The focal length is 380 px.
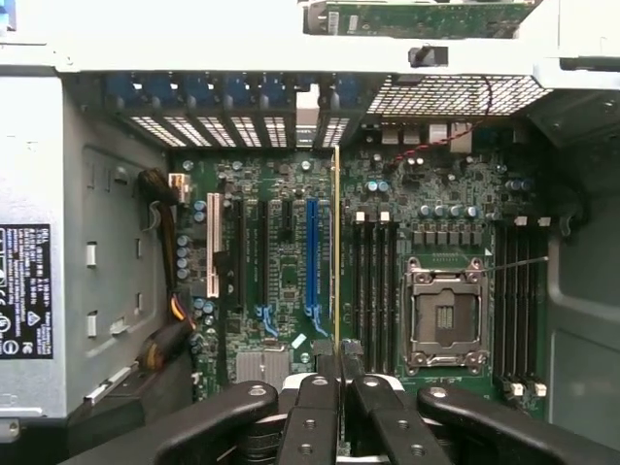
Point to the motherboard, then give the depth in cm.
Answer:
(291,282), 32.9 cm

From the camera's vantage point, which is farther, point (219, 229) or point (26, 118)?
point (219, 229)

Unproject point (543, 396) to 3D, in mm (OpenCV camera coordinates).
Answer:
(207, 146, 335)

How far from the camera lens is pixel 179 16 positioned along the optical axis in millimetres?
340

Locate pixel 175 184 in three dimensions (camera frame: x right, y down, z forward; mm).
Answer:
(-105, -37, 297)

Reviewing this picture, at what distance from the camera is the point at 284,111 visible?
0.223 m

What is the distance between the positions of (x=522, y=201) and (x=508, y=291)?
0.080 metres

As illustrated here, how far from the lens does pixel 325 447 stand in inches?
2.92

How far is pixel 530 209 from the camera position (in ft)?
1.095

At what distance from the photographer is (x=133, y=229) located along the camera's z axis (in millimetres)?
261

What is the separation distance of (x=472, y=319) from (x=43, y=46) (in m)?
0.347

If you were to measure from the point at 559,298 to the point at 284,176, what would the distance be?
25.8 cm

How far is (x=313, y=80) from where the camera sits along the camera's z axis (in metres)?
0.215

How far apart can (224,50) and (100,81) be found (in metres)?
0.082

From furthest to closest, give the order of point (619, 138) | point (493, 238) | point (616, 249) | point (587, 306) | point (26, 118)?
point (493, 238) → point (587, 306) → point (616, 249) → point (619, 138) → point (26, 118)

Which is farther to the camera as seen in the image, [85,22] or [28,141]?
[85,22]

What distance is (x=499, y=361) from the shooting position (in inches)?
13.04

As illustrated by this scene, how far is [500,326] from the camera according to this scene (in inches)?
13.08
